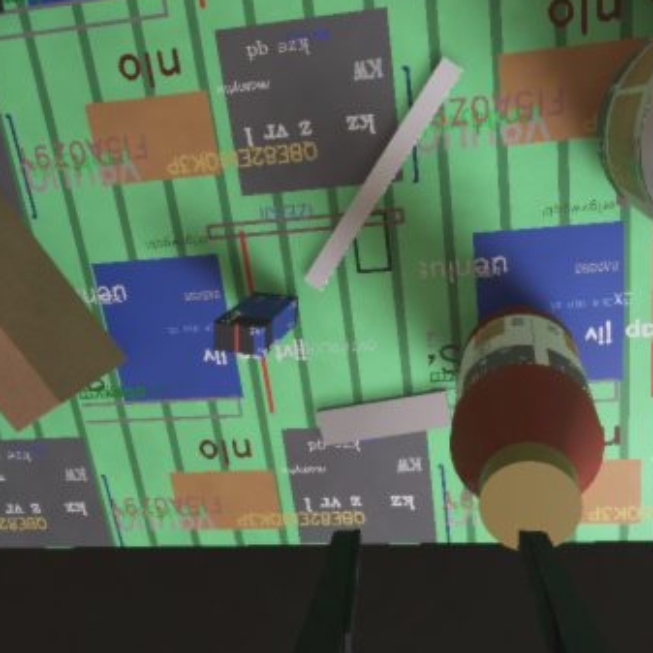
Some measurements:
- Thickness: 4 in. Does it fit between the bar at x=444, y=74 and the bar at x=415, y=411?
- no
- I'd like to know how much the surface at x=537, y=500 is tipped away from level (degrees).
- approx. 0°
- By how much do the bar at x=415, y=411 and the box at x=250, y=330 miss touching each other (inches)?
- approx. 2 in
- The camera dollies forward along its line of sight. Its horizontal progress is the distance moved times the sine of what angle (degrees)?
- approx. 21°
